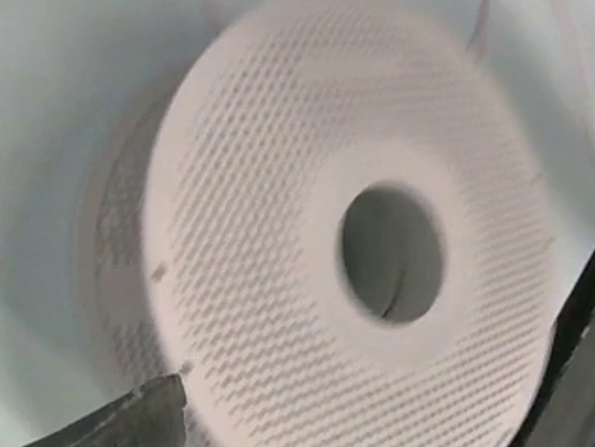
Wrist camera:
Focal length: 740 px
[request] Need depth of the spool at (271, 222) from the camera. Answer in centimetres. Just the number.
[reply] 25.1
[request] From the viewpoint of this shot, is pixel (545, 286) under 68 cm away? Reply YES or NO.
[reply] YES.
[request] what's the real distance the spool at (271, 222) to pixel (423, 231)
Answer in centimetres. Just the number.
[reply] 7.9
[request] Report the depth value at pixel (423, 231). Answer in centimetres. Just the number.
[reply] 30.2
[request] What's the z-distance of pixel (233, 94) from the camera in centimetres? Just the number.
[reply] 25.0
